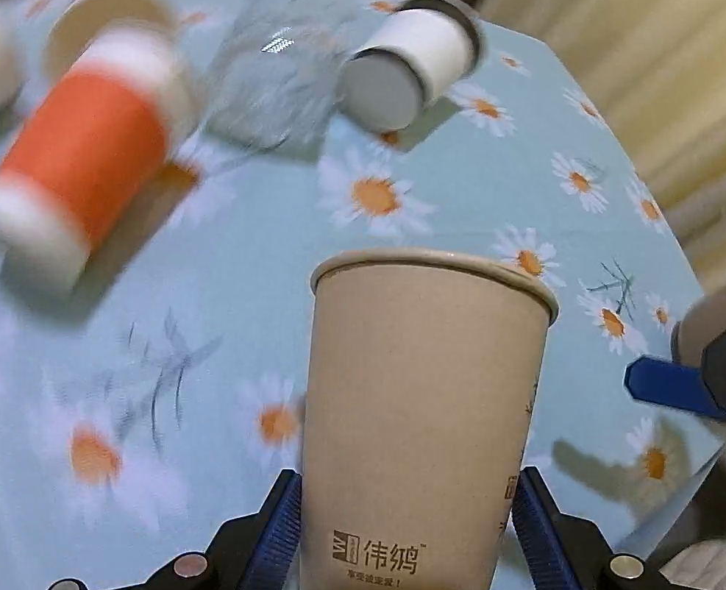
### How far is the spot at (287, 232) from where the picture was taken? In m, please. Roughly is fine. Just the number.
0.22

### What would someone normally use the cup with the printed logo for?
It is normally used for holding a drink.

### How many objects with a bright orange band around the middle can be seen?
Just one

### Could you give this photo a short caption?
A paper cup stands close to the camera on a light blue daisy-print tablecloth.

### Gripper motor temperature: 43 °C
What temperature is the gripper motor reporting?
The gripper motor is reporting 43 °C.

